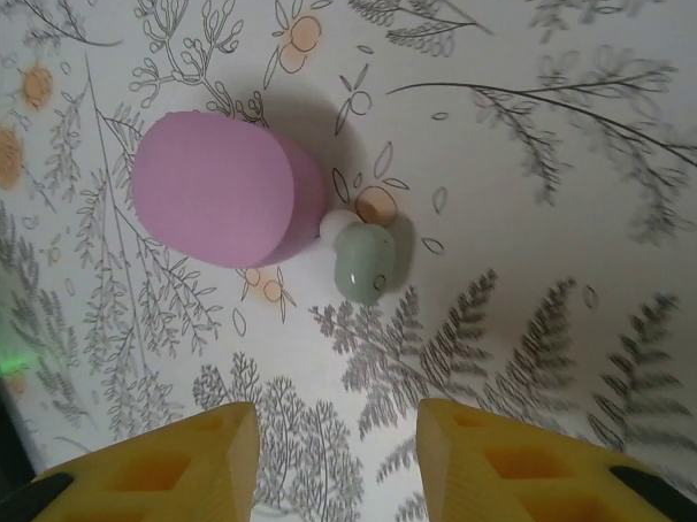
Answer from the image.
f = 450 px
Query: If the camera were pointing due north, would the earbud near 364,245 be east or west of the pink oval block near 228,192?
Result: east
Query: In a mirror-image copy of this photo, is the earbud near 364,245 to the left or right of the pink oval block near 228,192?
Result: left
